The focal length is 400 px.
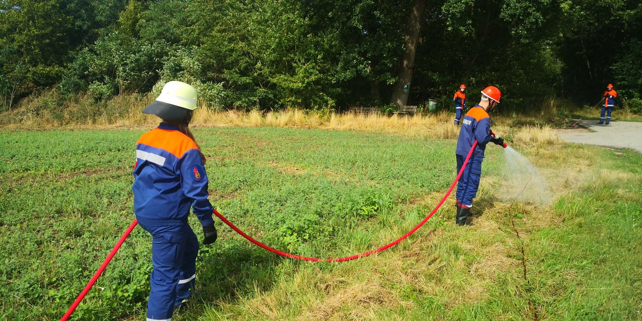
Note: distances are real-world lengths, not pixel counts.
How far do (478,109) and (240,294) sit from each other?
4220mm

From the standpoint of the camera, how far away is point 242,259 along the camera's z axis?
4676 millimetres

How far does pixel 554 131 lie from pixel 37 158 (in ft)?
59.8

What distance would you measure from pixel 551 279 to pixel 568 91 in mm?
35597

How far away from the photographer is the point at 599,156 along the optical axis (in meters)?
11.0

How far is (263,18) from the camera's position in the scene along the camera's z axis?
70.1 feet

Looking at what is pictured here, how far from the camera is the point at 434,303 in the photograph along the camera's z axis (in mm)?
3828

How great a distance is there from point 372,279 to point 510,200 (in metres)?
3.95

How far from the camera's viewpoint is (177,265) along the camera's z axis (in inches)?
132

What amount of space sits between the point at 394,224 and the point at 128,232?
367 centimetres

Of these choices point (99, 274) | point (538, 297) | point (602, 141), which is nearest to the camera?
point (99, 274)

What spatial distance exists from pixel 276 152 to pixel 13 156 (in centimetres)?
629

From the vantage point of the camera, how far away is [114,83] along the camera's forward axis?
891 inches

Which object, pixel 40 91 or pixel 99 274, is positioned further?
pixel 40 91

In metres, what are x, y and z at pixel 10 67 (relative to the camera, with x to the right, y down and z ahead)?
(-19.93, -5.94, 25.38)

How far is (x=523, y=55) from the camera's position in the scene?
23.1 meters

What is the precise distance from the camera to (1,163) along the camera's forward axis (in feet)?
28.3

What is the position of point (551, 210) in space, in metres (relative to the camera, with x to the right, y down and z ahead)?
(3.67, 0.79, 6.30)

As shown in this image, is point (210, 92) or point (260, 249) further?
point (210, 92)

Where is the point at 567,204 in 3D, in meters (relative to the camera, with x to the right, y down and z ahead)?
(3.94, 0.70, 6.33)

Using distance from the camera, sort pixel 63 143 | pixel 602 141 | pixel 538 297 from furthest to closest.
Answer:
pixel 602 141 > pixel 63 143 > pixel 538 297

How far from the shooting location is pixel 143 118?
60.5ft

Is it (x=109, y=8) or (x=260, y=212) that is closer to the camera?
(x=260, y=212)
